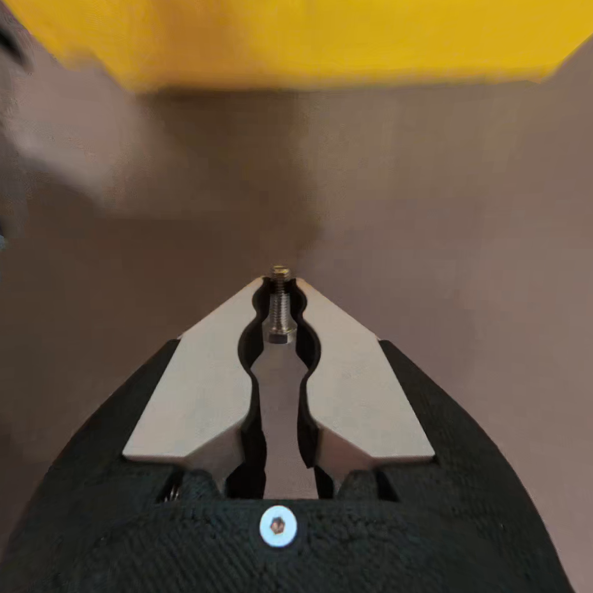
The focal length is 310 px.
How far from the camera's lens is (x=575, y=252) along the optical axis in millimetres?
184

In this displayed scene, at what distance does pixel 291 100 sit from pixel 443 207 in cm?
11.9

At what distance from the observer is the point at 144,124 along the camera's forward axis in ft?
0.72

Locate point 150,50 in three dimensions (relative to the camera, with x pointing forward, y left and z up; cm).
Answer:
(17.6, 8.2, 13.6)

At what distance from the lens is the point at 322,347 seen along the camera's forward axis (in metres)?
0.09

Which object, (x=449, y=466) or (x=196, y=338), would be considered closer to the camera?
(x=449, y=466)

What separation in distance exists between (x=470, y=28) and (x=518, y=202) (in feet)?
0.30

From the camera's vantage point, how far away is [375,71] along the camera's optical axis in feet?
0.62

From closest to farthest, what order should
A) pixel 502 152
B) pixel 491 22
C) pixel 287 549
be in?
pixel 287 549, pixel 491 22, pixel 502 152

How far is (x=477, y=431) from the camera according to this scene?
0.07 m

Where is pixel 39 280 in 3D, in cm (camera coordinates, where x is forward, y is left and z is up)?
(21.6, 18.6, 1.1)

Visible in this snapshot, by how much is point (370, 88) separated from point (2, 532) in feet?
1.25

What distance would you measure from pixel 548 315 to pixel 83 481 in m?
0.22

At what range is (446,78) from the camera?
19.8 centimetres

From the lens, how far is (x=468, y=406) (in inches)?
7.10

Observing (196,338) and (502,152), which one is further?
(502,152)

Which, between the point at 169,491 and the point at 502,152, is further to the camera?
the point at 502,152

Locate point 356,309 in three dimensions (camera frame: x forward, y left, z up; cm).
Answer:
(19.3, -3.6, -0.9)

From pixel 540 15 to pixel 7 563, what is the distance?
24.8 centimetres

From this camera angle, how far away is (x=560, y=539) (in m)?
0.17

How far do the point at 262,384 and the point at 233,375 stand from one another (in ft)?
0.38

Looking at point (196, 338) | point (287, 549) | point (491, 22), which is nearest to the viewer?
point (287, 549)

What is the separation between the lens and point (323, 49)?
175 mm
